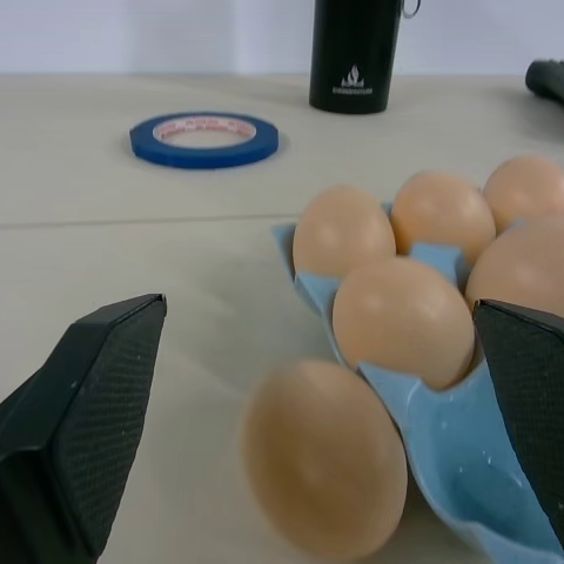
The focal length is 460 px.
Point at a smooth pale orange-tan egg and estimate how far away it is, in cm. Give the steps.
Position in the image: (322, 445)
Edges: (255, 496), (394, 427)
Span in pixels = √((394 - 255)² + (496 - 427)²) = 155 px
Real span ≈ 3.9 cm
Depth = focal length × real span / span in pixels = 460 × 3.9 / 155 = 11.6 cm
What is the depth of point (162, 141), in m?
0.362
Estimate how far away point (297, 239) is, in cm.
18.3
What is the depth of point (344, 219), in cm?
17.4
